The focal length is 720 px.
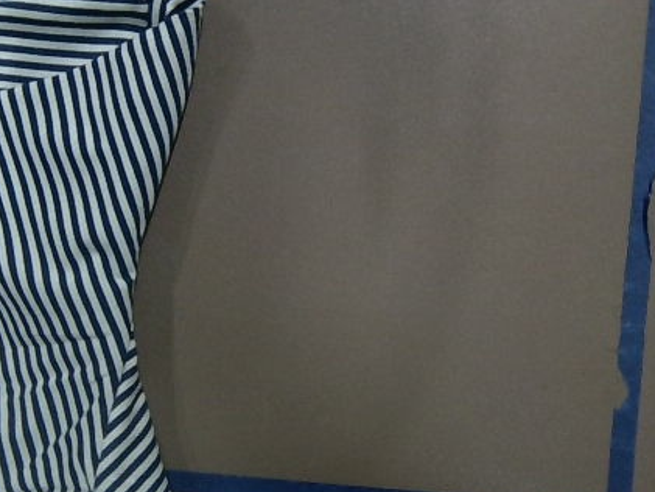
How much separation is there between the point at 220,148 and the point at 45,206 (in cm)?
7.5

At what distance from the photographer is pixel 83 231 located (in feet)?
0.941

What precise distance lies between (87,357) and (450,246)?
6.03 inches

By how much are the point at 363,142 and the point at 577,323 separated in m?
0.113

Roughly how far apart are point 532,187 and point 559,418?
0.308 ft

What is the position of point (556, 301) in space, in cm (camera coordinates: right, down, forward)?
(9.2, 2.2, 29.5)

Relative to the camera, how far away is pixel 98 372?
0.939 feet

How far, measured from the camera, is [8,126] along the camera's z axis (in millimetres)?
293

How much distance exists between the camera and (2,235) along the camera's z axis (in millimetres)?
291

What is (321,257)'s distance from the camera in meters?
0.296

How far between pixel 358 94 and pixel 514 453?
159 mm

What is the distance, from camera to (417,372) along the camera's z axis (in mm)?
296

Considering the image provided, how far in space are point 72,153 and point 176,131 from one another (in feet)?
0.142

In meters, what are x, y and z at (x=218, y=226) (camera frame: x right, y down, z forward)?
(-0.045, -0.008, 0.298)

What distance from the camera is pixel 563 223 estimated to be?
0.294 meters

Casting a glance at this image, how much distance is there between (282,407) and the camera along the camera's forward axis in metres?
0.298

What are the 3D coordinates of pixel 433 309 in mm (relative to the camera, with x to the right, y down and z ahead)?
(43, 26, 296)

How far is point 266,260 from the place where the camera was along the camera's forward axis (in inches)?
11.69
